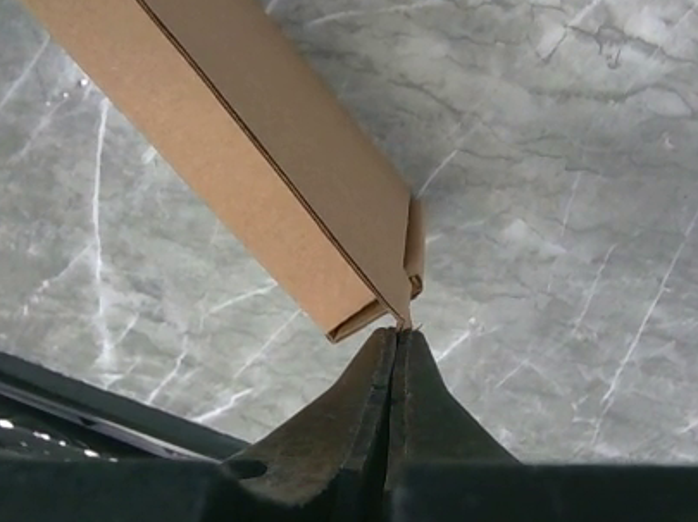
Give me the range from the camera to point (230, 255). Measure in cm. Number only.
Answer:
25.9
Work out how far point (283, 181) is from the camera's viewpoint. Measure in cm. Number only.
Answer:
15.3
Which one is less deep in the scene, the paper box at (183, 80) or point (586, 405)?
Answer:
paper box at (183, 80)
Which is at less depth: point (143, 54) or point (362, 426)?
Answer:
point (362, 426)
Guess how far point (659, 180) is from the lens. Measure in cm. Number only.
Answer:
21.8
How much distance separates the camera from point (390, 43), in cm? Number only.
Answer:
21.8
